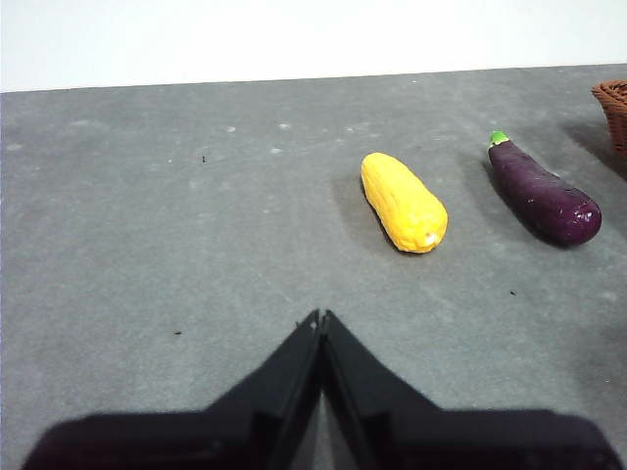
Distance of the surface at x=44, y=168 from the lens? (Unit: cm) 44.7 cm
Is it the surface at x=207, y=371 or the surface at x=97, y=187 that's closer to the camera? The surface at x=207, y=371
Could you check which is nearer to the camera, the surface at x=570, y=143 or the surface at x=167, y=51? The surface at x=570, y=143
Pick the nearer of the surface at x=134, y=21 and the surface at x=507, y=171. The surface at x=507, y=171
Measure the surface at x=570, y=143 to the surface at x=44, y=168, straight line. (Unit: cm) 56.0 cm
